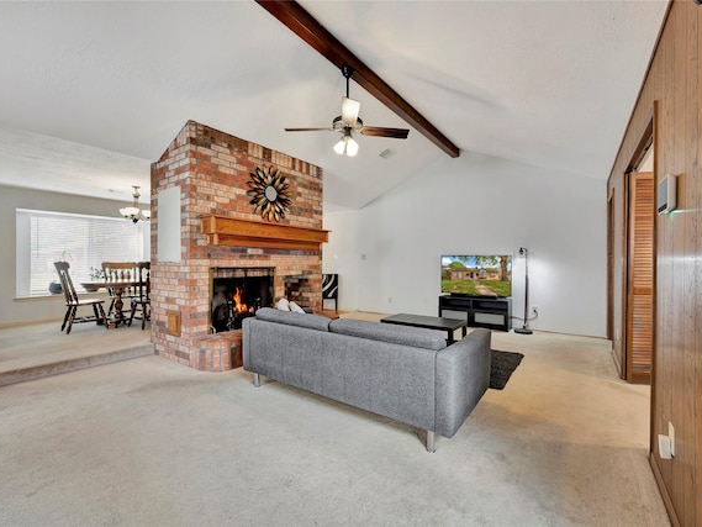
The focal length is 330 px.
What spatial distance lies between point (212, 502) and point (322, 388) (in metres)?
1.05

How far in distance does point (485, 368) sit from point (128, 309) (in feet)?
22.0

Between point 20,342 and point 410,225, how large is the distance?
245 inches

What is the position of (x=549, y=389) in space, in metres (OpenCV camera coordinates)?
(1.83, 1.15, 3.01)

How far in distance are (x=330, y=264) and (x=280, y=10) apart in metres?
5.91

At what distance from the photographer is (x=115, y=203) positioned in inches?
267

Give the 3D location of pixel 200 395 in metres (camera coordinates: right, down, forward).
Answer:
(-1.29, 1.14, 2.89)

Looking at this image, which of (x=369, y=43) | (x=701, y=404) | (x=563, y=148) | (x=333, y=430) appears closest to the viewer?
(x=701, y=404)

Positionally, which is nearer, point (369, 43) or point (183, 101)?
point (369, 43)

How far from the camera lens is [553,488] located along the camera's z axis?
5.56 ft

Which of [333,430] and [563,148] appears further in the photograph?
[563,148]

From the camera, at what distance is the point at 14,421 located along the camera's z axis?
243 cm

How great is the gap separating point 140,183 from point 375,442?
18.2ft

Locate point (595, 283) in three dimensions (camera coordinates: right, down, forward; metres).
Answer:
(3.77, 0.30, 5.05)

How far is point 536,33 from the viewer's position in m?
2.06

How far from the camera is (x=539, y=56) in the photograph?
7.46 ft

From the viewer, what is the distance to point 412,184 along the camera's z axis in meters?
6.79

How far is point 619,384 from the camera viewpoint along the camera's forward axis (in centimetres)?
313

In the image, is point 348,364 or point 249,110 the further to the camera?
point 249,110

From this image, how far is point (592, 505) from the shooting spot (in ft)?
5.15

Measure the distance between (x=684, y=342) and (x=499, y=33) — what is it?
205 cm

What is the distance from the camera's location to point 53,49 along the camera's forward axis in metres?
2.53

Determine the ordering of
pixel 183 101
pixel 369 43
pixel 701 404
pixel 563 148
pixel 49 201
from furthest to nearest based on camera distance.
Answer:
pixel 49 201, pixel 563 148, pixel 183 101, pixel 369 43, pixel 701 404
